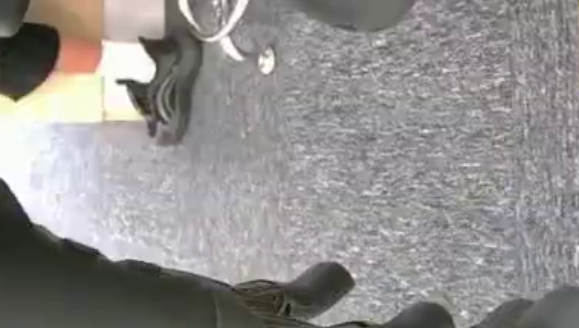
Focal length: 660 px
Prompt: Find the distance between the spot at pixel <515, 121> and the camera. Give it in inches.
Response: 28.7 in

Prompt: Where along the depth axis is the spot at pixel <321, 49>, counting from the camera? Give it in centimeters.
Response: 104.6 cm

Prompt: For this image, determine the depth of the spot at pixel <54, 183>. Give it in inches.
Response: 92.6 in

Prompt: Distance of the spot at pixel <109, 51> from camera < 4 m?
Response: Yes

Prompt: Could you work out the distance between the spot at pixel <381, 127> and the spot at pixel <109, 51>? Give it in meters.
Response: 0.792 m

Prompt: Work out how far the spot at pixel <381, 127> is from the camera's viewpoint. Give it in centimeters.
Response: 93.2 cm

